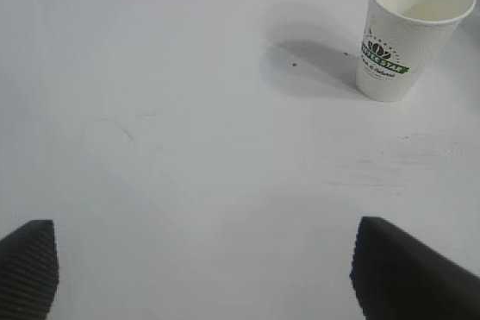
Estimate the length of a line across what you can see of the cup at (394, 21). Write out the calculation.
Physical span ≈ 7.7 cm
Opposite edges: (368, 0), (435, 53)
Span in pixels = √((435 − 368)² + (53 − 0)²) = 85 px
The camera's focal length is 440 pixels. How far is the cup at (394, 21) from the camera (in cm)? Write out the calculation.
Depth = focal length × physical span ÷ span in pixels = 440 × 7.7 ÷ 85 = 39.9 cm
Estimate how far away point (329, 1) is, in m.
0.558
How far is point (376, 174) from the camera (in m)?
0.413
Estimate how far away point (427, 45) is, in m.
0.389
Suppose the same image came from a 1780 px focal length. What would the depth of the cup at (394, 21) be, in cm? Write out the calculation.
Depth = focal length × physical span ÷ span in pixels = 1780 × 7.7 ÷ 85 = 161.2 cm
